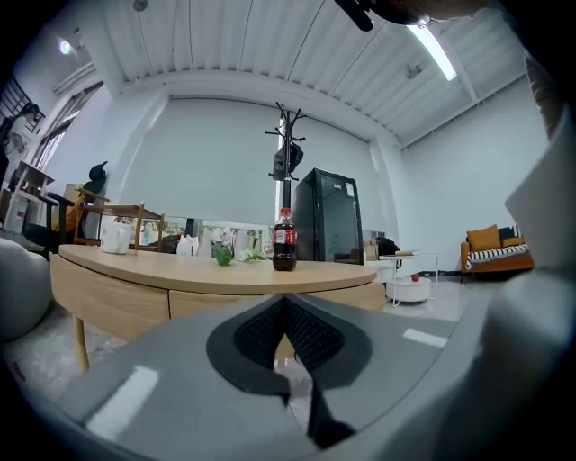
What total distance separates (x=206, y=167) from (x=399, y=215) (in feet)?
8.763

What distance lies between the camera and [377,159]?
2.044 metres

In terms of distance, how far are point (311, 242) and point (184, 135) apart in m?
1.834

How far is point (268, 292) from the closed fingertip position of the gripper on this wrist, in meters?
0.096

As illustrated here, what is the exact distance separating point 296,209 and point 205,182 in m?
0.943

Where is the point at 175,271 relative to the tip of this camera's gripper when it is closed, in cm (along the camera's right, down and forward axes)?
(-21.8, 2.7, 9.9)

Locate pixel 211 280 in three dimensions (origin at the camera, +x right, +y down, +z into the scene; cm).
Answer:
(-11.5, 7.9, 18.6)

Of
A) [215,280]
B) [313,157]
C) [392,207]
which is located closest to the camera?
[215,280]

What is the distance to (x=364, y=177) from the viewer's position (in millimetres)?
1913

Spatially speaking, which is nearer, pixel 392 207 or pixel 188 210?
pixel 188 210

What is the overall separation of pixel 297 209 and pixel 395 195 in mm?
1858

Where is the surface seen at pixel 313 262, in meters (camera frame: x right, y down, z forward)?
(0.123, 0.150, 0.595)

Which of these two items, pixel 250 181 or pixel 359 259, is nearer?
pixel 359 259

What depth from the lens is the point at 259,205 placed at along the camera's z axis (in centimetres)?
134.5

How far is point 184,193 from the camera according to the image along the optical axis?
3.694 ft

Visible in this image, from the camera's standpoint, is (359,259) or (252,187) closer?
(359,259)

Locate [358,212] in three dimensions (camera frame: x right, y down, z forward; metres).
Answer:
(0.532, -0.119, 0.931)

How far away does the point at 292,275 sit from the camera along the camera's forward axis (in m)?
0.266

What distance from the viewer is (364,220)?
68.97 inches

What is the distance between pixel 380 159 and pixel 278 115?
6.105 ft

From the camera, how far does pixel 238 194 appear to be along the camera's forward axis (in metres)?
1.292

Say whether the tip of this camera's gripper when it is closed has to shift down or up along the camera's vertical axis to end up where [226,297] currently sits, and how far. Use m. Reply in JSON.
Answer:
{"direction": "down", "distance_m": 0.044}

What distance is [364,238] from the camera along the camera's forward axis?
171.5 centimetres

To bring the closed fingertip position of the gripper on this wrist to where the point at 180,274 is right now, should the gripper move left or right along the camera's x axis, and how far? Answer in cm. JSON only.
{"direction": "left", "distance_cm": 19.0}

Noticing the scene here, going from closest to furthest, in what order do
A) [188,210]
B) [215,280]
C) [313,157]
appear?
[215,280] < [188,210] < [313,157]

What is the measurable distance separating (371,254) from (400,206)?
1096 mm

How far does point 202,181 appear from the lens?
1.194 m
